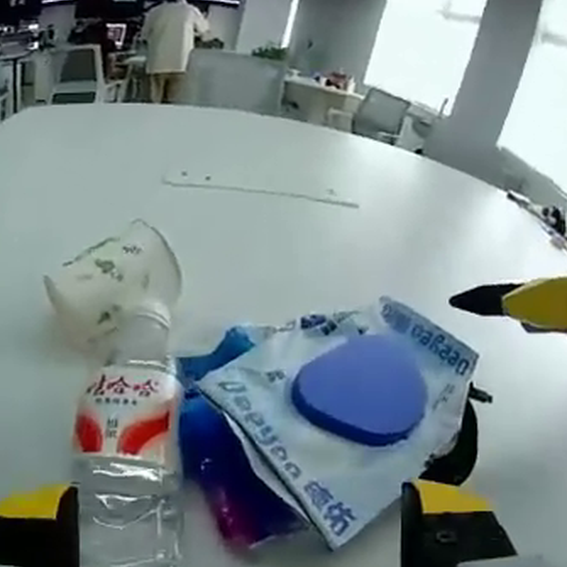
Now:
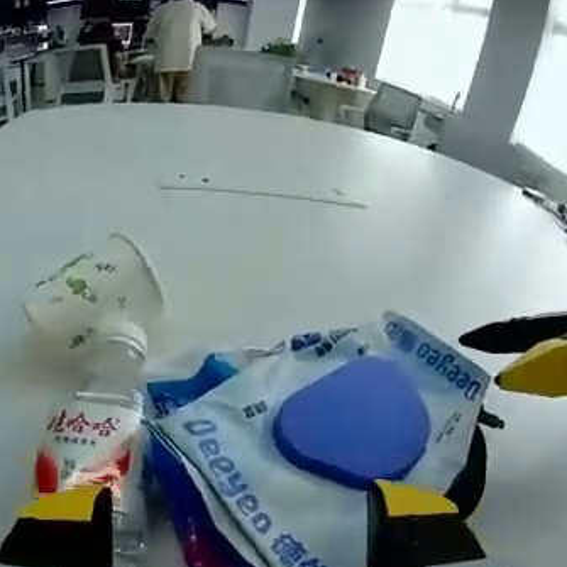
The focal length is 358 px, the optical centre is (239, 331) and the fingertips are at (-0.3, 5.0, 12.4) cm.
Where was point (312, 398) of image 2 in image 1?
[323, 368]
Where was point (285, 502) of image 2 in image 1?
[310, 455]
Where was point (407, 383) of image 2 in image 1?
[404, 357]
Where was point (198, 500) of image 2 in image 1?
[238, 449]
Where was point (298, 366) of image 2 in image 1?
[308, 342]
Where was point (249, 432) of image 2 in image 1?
[273, 394]
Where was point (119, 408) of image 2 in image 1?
[156, 372]
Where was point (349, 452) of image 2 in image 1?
[360, 413]
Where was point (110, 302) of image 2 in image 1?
[136, 281]
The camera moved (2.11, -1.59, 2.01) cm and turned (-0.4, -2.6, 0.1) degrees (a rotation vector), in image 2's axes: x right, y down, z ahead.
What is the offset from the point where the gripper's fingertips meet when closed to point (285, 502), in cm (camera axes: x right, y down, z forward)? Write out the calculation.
In image 1: (310, 455)
Lens distortion: too large to triangulate
Depth by eye ≈ 13.9 cm
Right of the camera ≈ 1.9 cm
Down from the camera ≈ 7.3 cm
Offset = (right, down, depth) − fingertips = (1.9, 7.3, 13.9) − (-0.3, 5.0, 12.4) = (2.2, 2.3, 1.5) cm
Between the fingers? no
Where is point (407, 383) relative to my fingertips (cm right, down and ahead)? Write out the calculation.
In image 1: (404, 357)
Lens distortion: large, but it mostly cancels out here
With the camera's turn undone = (404, 357) rotated by (0.4, 2.6, -0.1) degrees = (424, 355)
Parallax in y = 355 − 383 = -28 px
Pixels from centre = 355 − 331 = 24 px
Depth = (focal length × move down − pixels from centre × move ahead) / parallax = (358 × (-1.59) − 24 × 2.01) / (-28) = (-569.22 − 48.24) / (-28) = -617.46 / (-28) = 22.1 cm
Right of the camera ≈ 11.3 cm
Down from the camera ≈ 3.5 cm
Offset = (right, down, depth) − fingertips = (11.3, 3.5, 22.1) − (-0.3, 5.0, 12.4) = (11.6, -1.5, 9.7) cm
Between the fingers? no
